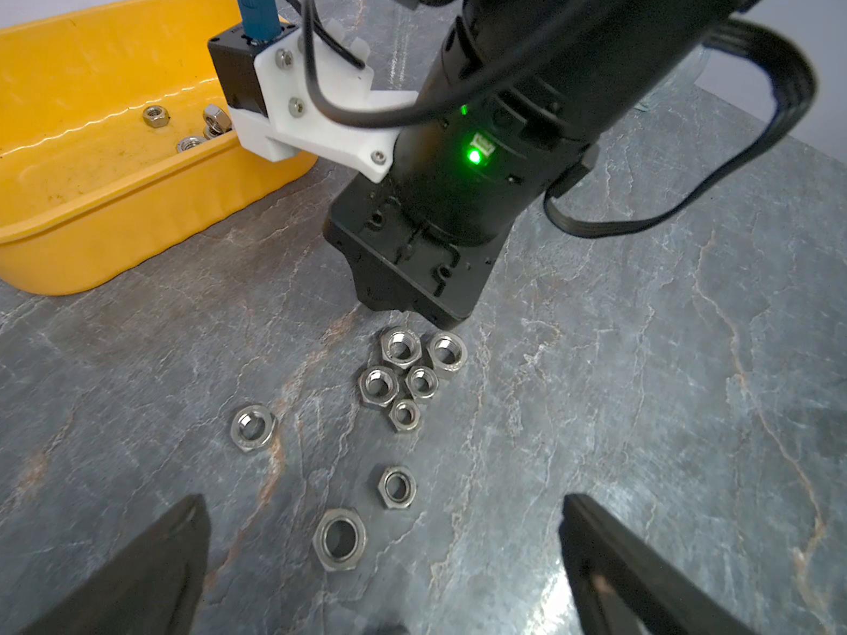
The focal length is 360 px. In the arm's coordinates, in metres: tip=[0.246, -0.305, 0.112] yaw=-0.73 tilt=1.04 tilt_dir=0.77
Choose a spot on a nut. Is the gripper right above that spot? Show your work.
Nut: pixel (341, 539)
Where the gripper would land: (358, 532)
Error right in the picture ≈ -0.008 m
Error up in the picture ≈ -0.003 m
Picture right, in the arm's axes = (cos(yaw), sin(yaw)) = (cos(-0.73), sin(-0.73)) = (0.745, -0.667)
Picture up, in the arm's axes = (-sin(yaw), cos(yaw)) = (0.667, 0.745)
Move = error right × picture right + error up × picture up = -0.008 × (0.745, -0.667) + (-0.003) × (0.667, 0.745) = (-0.008, 0.003) m
New position = tip + move = (0.246, -0.305) + (-0.008, 0.003) = (0.238, -0.302) m
Length of the move = √((-0.008)² + 0.003²) = 0.009 m
Lined up (within 0.02 m)? 0.009 < 0.02, so yes
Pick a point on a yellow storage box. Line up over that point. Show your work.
Yellow storage box: pixel (15, 163)
Where the gripper would land: (358, 532)
Error right in the picture ≈ -0.252 m
Error up in the picture ≈ 0.212 m
Picture right, in the arm's axes = (cos(yaw), sin(yaw)) = (cos(-0.73), sin(-0.73)) = (0.745, -0.667)
Picture up, in the arm's axes = (-sin(yaw), cos(yaw)) = (0.667, 0.745)
Move = error right × picture right + error up × picture up = -0.252 × (0.745, -0.667) + 0.212 × (0.667, 0.745) = (-0.046, 0.326) m
New position = tip + move = (0.246, -0.305) + (-0.046, 0.326) = (0.200, 0.021) m
Length of the move = √((-0.046)² + 0.326²) = 0.329 m
Lined up before the move (within 0.02 m)? 0.329 ≥ 0.02, so no
